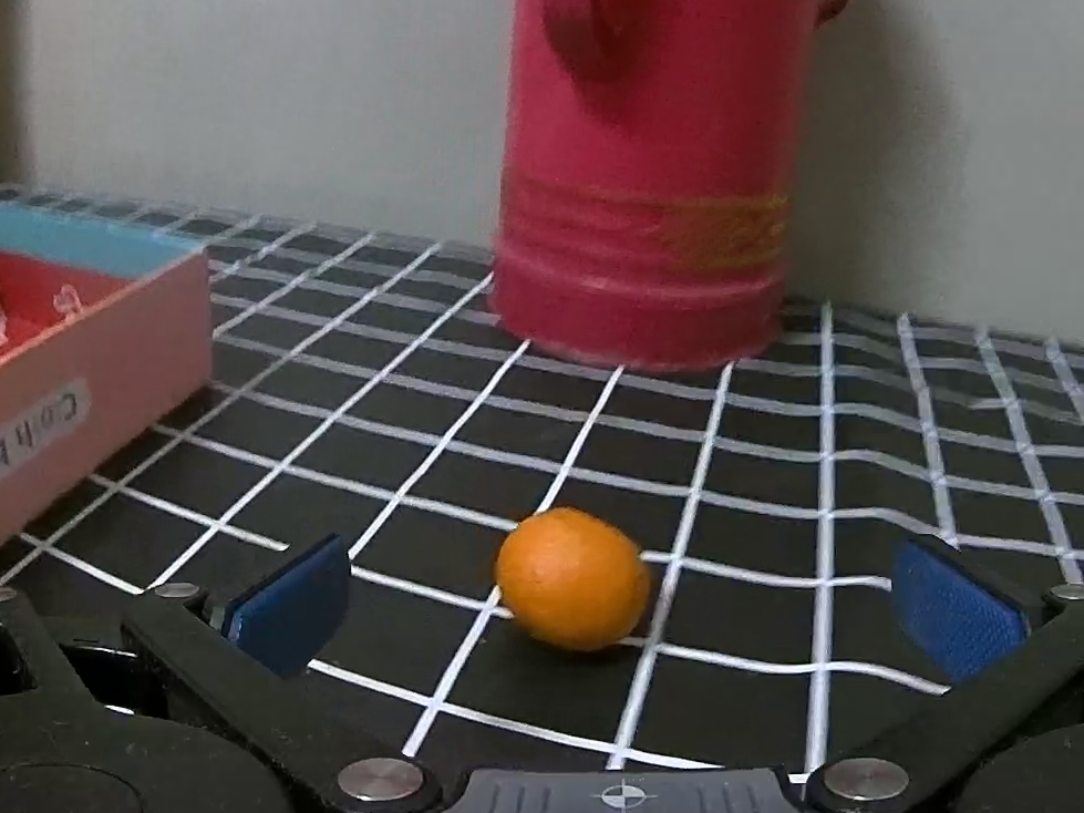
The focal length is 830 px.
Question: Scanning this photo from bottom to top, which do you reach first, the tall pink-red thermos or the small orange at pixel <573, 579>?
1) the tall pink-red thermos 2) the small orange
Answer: 2

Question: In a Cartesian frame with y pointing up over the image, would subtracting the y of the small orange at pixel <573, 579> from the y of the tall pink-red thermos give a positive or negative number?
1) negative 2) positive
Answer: 2

